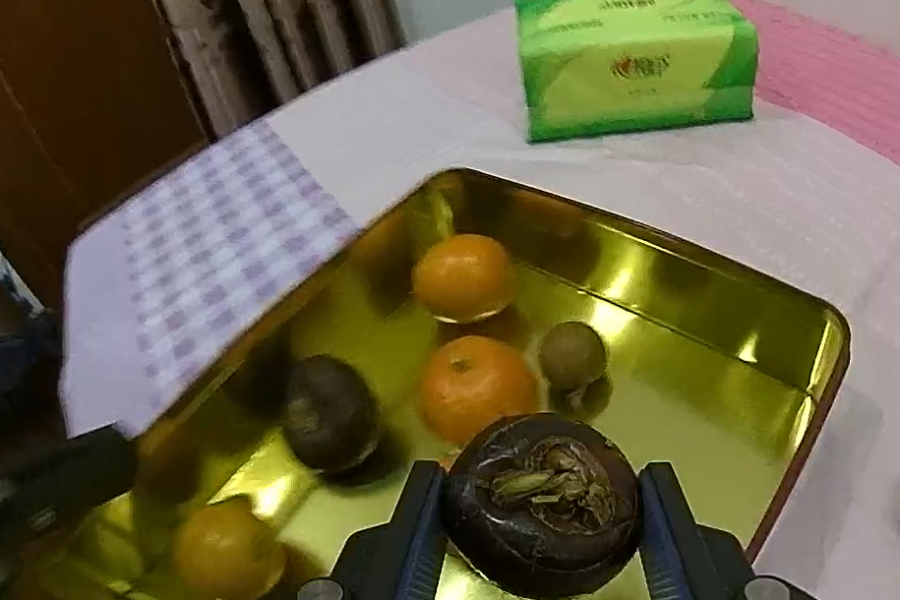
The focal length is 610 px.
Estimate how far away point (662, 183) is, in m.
0.297
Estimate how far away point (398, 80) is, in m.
0.427
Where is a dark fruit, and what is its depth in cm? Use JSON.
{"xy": [542, 514], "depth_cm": 10.3}
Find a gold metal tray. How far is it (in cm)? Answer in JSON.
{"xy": [728, 363], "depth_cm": 21.8}
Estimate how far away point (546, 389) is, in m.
0.224
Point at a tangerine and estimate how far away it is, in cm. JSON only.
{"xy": [476, 382], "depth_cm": 19.2}
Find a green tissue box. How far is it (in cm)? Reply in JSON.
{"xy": [640, 57], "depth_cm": 29.7}
